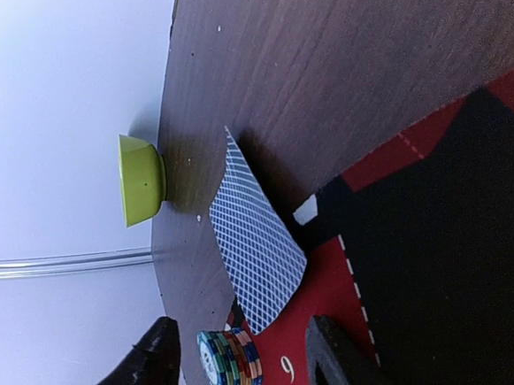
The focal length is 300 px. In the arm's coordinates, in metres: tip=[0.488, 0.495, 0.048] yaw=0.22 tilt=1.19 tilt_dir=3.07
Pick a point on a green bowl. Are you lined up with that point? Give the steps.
Green bowl: pixel (141, 167)
Spot straight below the gripper: (305, 312)
Gap right in the picture ≈ -0.248 m
Gap up in the picture ≈ 0.029 m
Picture right, in the arm's axes = (cos(yaw), sin(yaw)) = (cos(0.22), sin(0.22)) = (0.976, 0.218)
Picture up, in the arm's axes = (-sin(yaw), cos(yaw)) = (-0.218, 0.976)
Move = gap right · picture right + gap up · picture up = -0.248 · (0.976, 0.218) + 0.029 · (-0.218, 0.976) = (-0.248, -0.026) m
Target = tip + move = (0.488, 0.495) + (-0.248, -0.026) = (0.240, 0.469) m
Length of the move = √((-0.248)² + (-0.026)²) = 0.249 m
Lined up (within 0.02 m)? 0.249 ≥ 0.02, so no
